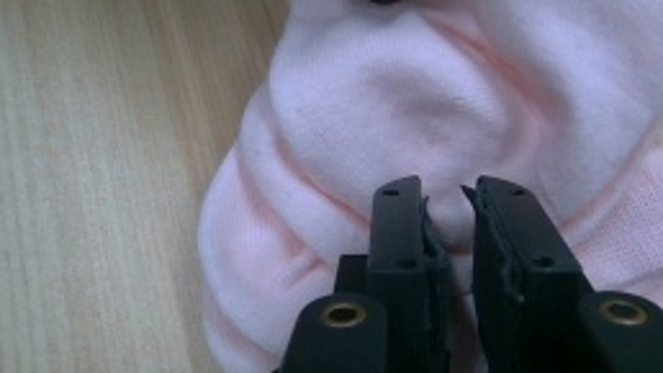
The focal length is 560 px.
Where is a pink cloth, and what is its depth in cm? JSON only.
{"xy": [504, 75], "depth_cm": 9.6}
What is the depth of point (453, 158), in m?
0.099
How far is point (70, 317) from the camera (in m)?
0.104
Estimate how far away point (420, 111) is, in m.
0.096
